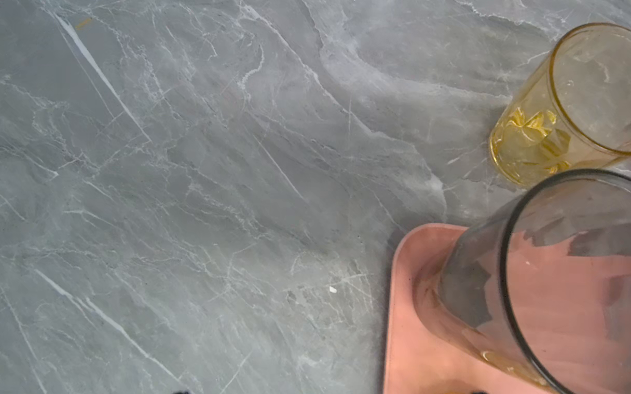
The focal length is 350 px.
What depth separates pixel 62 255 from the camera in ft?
0.842

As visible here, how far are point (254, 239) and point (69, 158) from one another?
15.0 cm

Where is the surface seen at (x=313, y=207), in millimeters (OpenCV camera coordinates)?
(-1, 8, 272)

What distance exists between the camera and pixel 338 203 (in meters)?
0.273

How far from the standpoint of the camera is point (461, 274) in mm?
155

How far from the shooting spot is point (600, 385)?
12.9 cm

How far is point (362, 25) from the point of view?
319 millimetres

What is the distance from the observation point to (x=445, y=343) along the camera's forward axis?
244 millimetres

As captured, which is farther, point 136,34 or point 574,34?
point 136,34

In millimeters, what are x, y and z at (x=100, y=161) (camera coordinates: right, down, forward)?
(-162, -24, 276)

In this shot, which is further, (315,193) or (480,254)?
(315,193)

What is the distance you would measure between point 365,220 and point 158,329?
0.542 ft

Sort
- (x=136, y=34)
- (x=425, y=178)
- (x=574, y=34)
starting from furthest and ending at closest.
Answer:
(x=136, y=34)
(x=425, y=178)
(x=574, y=34)

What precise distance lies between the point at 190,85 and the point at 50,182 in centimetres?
12.3

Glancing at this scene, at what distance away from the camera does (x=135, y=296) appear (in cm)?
25.0

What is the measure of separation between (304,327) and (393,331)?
6.4cm

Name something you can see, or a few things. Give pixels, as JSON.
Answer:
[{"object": "smoky grey glass", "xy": [603, 293]}]

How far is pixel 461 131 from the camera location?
0.294 meters
